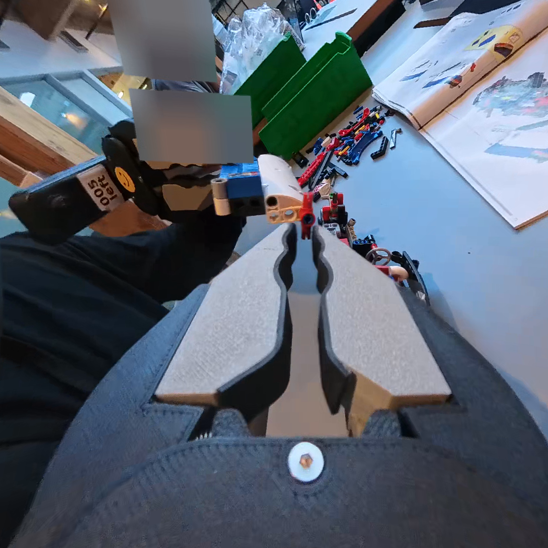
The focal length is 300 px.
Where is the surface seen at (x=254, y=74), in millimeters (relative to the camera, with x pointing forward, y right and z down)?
(826, -51, -572)

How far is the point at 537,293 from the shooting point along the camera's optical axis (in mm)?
200

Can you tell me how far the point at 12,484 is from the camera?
294 millimetres

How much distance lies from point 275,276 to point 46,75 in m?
5.310

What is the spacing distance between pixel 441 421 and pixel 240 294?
0.061m

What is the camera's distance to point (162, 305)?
50.3 cm

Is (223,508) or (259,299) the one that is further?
(259,299)

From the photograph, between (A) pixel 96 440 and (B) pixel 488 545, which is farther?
(A) pixel 96 440

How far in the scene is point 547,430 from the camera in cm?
16.5

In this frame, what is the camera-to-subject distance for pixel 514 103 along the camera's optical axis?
297 millimetres

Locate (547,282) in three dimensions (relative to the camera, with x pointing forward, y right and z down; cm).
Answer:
(19.9, 20.2, 0.6)

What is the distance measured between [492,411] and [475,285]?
221 millimetres

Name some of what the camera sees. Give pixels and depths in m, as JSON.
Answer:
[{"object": "open instruction book", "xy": [526, 117], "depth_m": 0.278}, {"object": "small red pin connector", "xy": [307, 215], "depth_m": 0.142}]

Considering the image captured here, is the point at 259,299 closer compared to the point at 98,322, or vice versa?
the point at 259,299

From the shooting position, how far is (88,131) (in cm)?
430.4

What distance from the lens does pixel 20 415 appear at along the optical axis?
0.331 meters

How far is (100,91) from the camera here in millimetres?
4624

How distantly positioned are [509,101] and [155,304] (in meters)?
0.540
